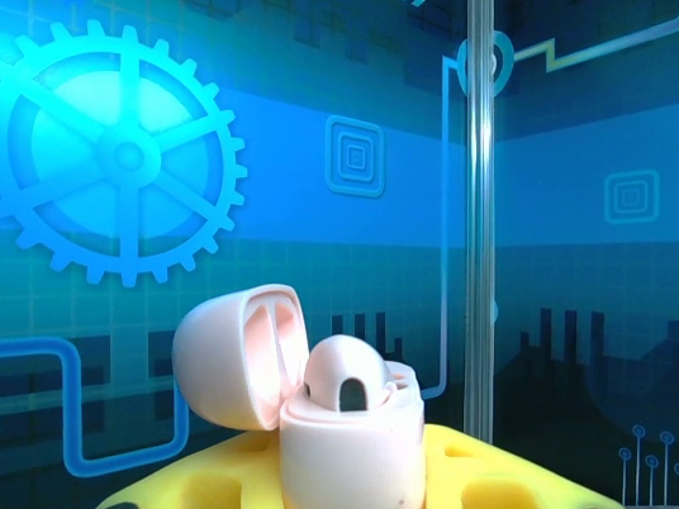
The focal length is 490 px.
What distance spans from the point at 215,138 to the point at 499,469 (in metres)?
0.607

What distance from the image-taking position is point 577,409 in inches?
30.31

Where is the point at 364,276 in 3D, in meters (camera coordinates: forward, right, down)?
(0.765, 0.039, 0.035)

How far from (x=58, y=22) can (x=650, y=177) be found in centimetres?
76.7

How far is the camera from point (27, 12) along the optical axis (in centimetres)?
50.5

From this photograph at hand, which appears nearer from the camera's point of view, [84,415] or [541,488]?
[541,488]

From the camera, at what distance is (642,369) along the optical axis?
2.280 feet

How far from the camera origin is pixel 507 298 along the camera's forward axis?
87.4 cm

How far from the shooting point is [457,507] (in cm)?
6.1

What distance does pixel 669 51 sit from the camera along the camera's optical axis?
2.225ft

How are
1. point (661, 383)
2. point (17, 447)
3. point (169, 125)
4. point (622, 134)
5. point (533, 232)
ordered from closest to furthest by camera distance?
1. point (17, 447)
2. point (169, 125)
3. point (661, 383)
4. point (622, 134)
5. point (533, 232)

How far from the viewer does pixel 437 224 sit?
0.867m

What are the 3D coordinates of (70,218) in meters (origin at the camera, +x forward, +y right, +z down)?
(0.522, -0.282, -0.037)

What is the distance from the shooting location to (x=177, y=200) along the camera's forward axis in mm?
593

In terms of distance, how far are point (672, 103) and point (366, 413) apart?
79.8cm

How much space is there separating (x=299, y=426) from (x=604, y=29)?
2.889ft

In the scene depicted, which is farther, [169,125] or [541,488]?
[169,125]

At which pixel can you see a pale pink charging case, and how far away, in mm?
(355, 481), 58 mm
